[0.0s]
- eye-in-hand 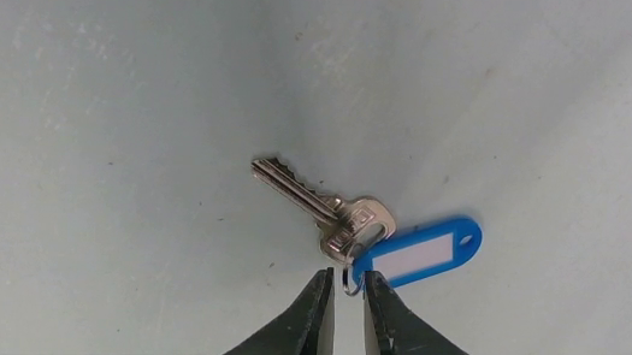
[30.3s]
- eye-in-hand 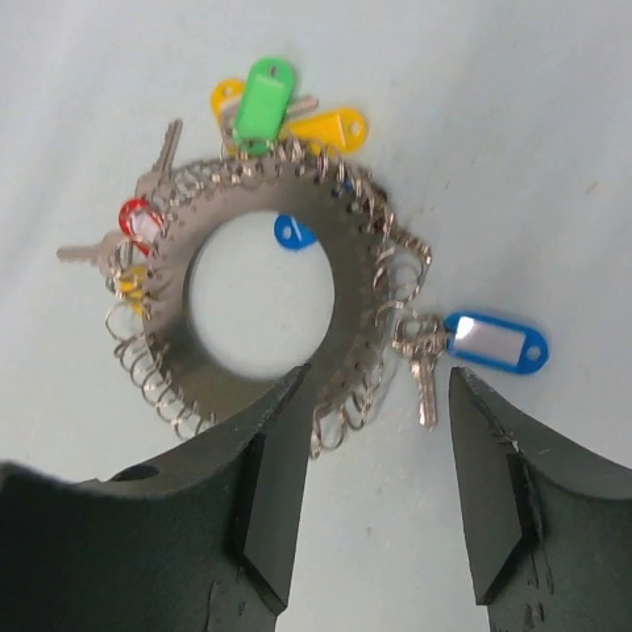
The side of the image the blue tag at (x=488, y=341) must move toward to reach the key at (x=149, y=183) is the left.
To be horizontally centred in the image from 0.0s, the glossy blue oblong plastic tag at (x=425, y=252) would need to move left.
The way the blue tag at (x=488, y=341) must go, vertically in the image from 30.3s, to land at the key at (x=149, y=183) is up.
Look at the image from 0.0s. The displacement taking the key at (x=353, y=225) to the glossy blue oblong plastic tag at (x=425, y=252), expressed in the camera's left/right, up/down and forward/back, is 26 mm to the right, 9 mm down and 15 mm forward.
